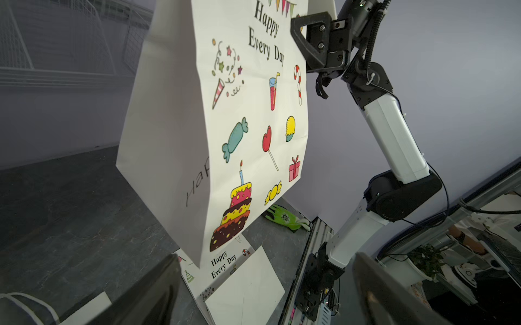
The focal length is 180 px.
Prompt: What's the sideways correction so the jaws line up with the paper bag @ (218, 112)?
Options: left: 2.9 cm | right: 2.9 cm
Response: left: 2.9 cm

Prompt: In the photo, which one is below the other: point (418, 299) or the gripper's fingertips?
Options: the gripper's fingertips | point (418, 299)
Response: point (418, 299)

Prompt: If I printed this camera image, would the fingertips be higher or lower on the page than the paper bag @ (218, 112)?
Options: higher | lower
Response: lower

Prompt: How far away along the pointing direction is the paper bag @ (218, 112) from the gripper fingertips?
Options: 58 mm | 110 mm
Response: 58 mm

